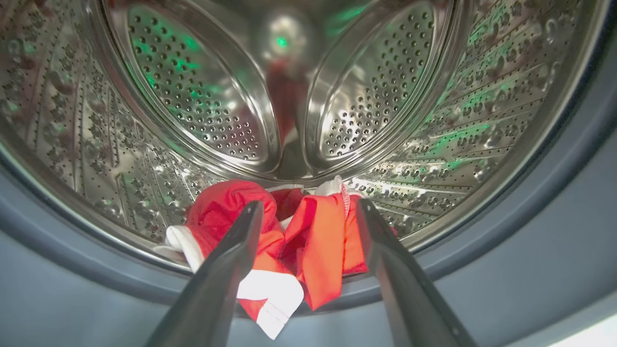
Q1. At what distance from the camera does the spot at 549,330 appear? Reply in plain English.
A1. Looking through the camera, the spot at 549,330 is about 3.7 in away.

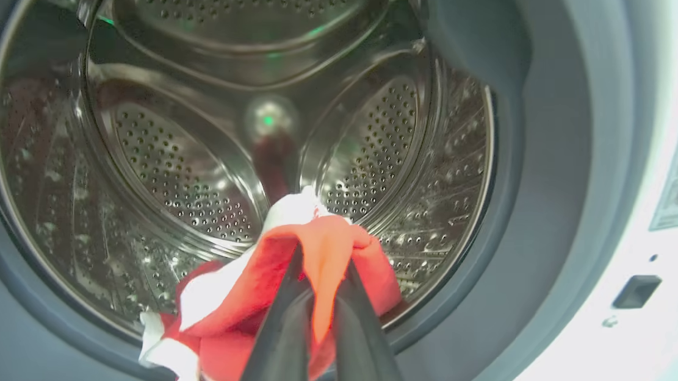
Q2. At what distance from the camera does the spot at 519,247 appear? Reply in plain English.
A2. Looking through the camera, the spot at 519,247 is about 5.9 in away.

